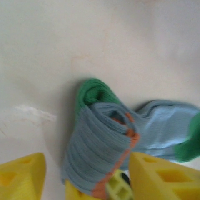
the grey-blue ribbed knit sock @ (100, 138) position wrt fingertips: right by 0.010 m / up by 0.001 m / forward by 0.019 m
